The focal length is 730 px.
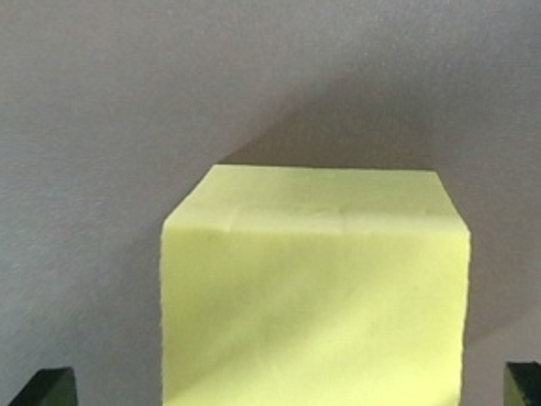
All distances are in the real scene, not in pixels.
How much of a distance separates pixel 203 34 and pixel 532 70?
0.298 feet

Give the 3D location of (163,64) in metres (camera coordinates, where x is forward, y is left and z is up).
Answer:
(0.200, 0.029, 0.038)

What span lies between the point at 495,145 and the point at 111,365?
128 mm

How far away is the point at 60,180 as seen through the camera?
0.211 m

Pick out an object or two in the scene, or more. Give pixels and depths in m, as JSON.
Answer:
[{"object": "yellow cube", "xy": [313, 337], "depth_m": 0.151}]

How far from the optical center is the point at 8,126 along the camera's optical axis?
0.208 m

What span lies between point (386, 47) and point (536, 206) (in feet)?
0.202

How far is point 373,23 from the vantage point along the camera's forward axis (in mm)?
191

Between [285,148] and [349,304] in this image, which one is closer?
[349,304]

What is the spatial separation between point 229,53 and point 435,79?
5.7 centimetres

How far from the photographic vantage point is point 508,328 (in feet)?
0.685

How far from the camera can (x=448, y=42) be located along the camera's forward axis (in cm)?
19.0

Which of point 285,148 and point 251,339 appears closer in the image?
point 251,339

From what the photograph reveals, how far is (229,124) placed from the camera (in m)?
0.202

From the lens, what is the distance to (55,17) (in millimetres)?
199

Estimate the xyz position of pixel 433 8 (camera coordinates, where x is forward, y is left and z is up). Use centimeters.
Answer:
(18.9, -4.4, 5.3)

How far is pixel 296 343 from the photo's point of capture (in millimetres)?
152

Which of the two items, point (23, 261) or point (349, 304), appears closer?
point (349, 304)
